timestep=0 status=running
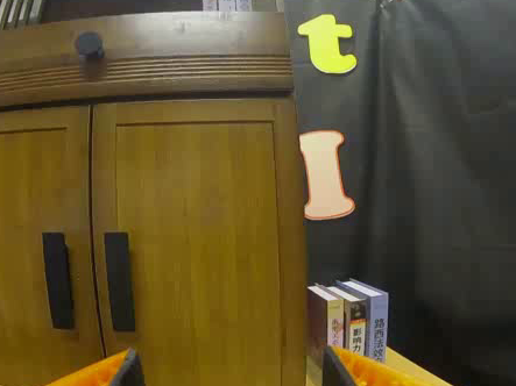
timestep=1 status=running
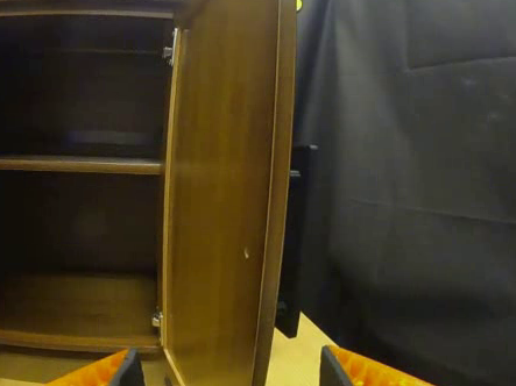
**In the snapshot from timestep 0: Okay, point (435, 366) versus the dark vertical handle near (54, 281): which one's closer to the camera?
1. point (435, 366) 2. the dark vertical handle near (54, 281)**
2.

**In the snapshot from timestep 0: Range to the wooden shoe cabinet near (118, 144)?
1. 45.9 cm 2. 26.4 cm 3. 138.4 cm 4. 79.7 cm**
1.

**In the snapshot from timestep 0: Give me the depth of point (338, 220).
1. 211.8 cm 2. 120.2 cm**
2.

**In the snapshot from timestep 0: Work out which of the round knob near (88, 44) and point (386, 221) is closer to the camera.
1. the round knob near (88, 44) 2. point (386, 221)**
1.

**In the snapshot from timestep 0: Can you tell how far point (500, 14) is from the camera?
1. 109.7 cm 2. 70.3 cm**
2.

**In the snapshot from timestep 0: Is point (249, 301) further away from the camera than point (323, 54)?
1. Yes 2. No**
2.

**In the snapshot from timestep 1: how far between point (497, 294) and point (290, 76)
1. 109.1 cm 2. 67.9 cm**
2.

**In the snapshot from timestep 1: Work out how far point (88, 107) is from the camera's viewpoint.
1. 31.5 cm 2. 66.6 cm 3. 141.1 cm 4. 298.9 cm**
2.

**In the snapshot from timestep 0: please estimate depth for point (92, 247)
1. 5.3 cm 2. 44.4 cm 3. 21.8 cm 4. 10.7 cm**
2.

